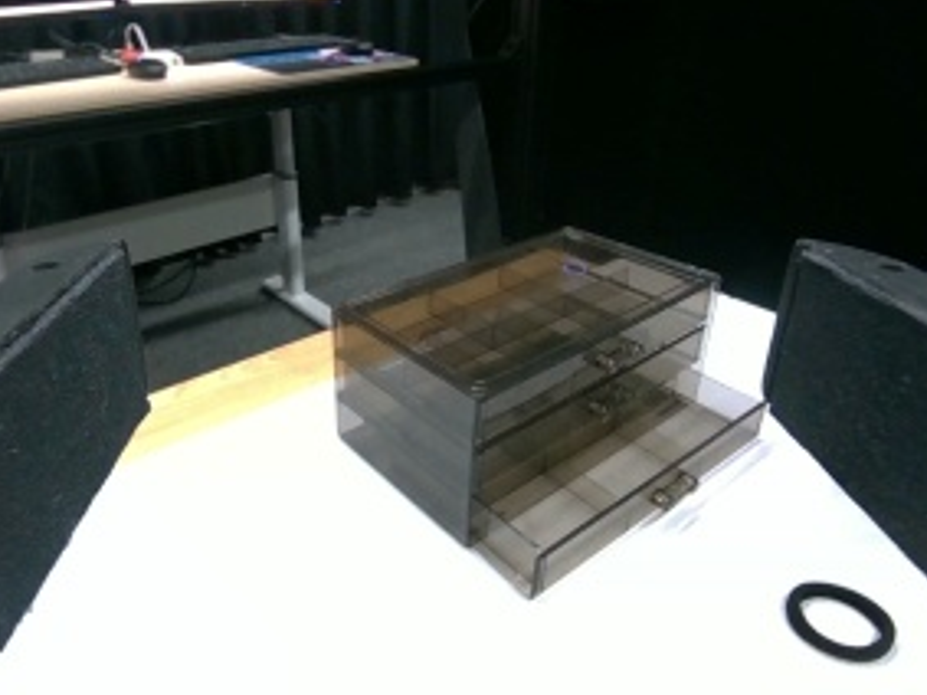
For the box, the width is 24.6 centimetres.
The scene depth at the box is 38.1 centimetres.
